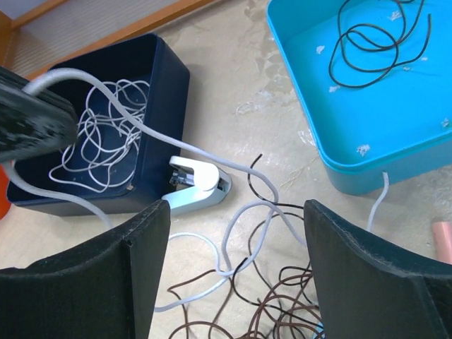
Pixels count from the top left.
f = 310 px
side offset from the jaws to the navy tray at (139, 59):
Left: 11.9 cm
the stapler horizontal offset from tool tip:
Left: 2.8 cm
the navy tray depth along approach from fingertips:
25.8 cm
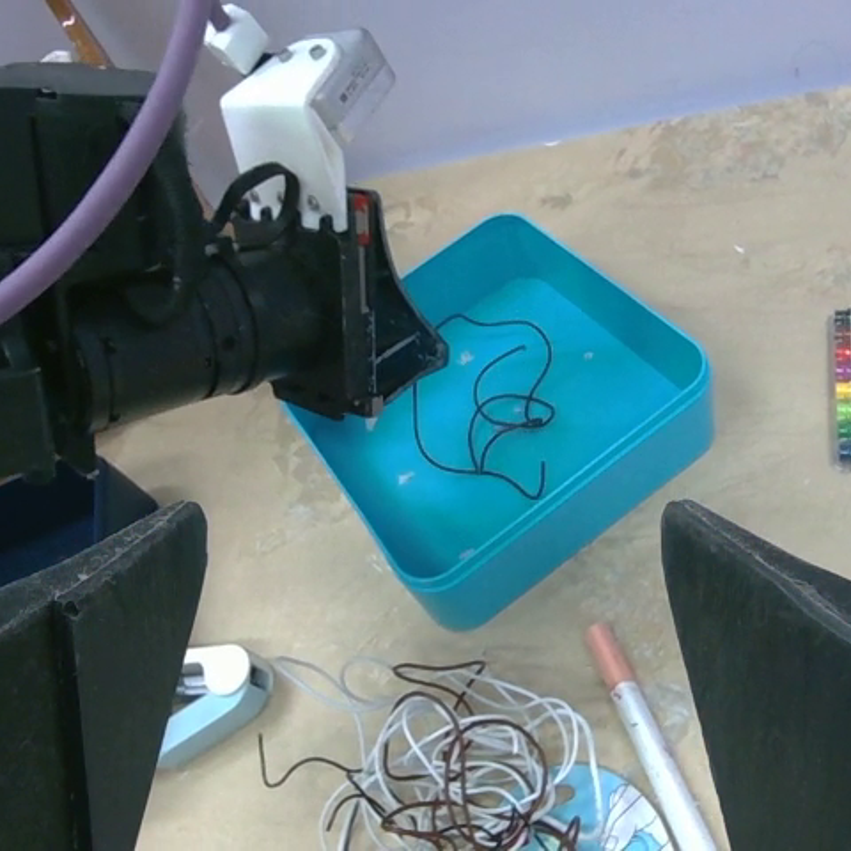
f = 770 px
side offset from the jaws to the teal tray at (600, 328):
Right: 9.9 cm
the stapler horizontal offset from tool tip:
Left: 10.6 cm
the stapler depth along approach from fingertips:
6.0 cm
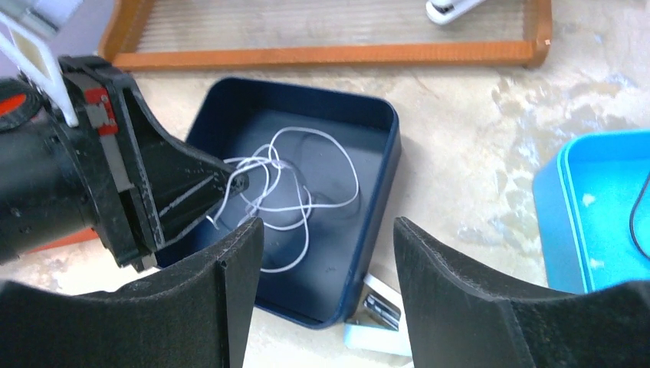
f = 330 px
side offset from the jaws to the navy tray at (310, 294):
Left: 1.7 cm
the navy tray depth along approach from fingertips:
2.7 cm
